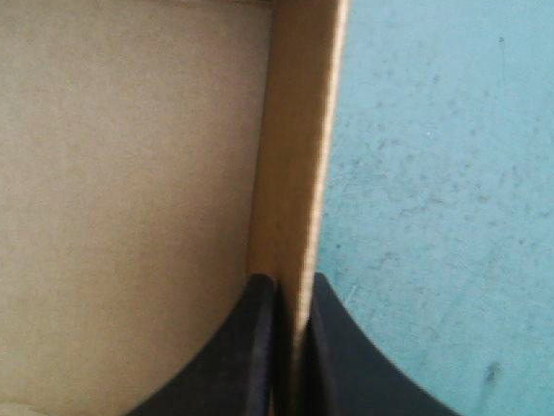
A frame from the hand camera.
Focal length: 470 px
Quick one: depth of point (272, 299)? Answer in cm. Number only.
11
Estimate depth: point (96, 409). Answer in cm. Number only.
18
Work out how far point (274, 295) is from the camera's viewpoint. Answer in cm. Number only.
11
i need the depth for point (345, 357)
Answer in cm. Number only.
8
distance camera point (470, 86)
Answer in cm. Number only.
19
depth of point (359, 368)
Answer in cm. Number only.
8
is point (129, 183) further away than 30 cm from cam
no
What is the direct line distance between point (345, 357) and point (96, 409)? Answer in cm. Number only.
13
